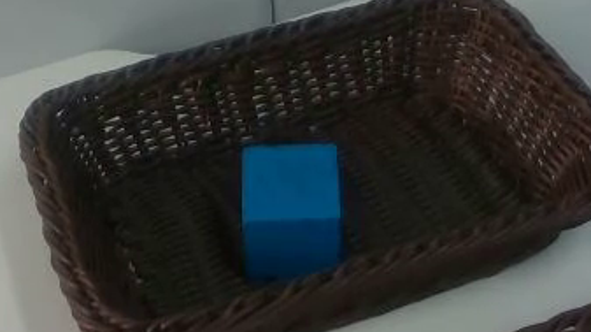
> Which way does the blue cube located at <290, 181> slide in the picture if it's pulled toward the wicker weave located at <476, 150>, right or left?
right
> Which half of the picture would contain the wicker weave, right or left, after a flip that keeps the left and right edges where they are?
right
